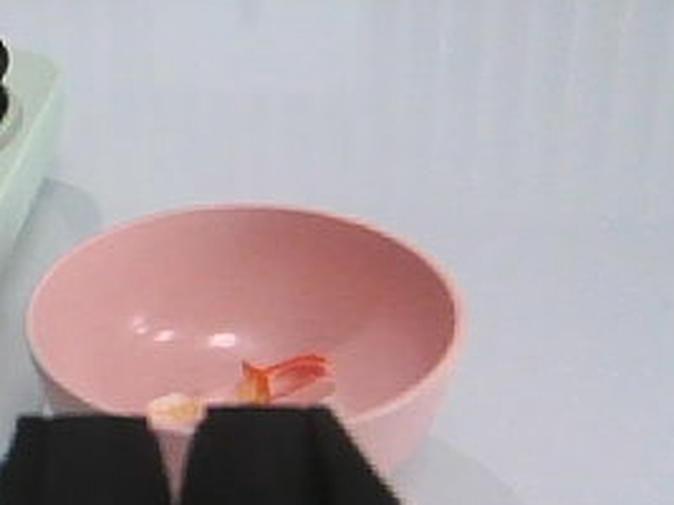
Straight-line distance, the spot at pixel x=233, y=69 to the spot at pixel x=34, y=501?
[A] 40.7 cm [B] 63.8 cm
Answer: [B]
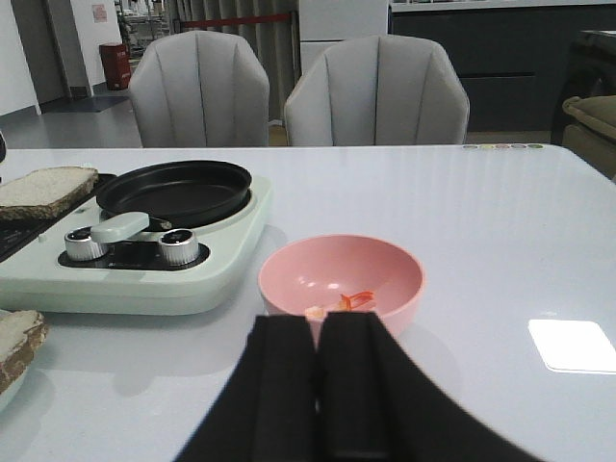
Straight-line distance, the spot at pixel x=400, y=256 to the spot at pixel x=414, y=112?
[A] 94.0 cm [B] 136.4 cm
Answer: [A]
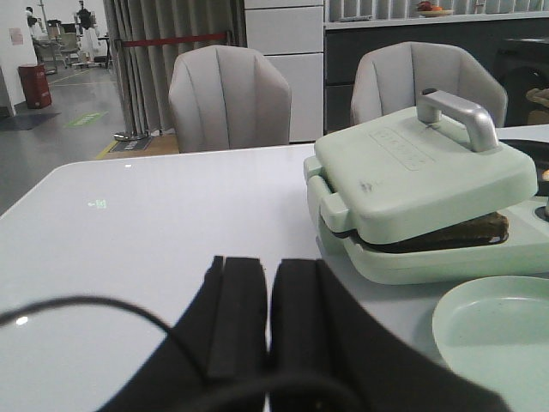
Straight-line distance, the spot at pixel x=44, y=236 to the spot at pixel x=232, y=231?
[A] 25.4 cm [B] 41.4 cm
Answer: [A]
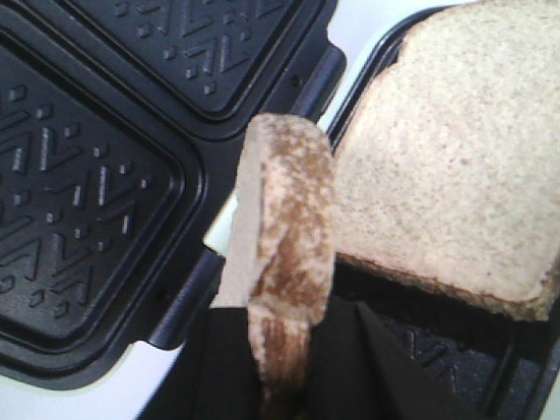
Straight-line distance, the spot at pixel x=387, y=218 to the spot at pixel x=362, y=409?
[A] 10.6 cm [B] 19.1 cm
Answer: [A]
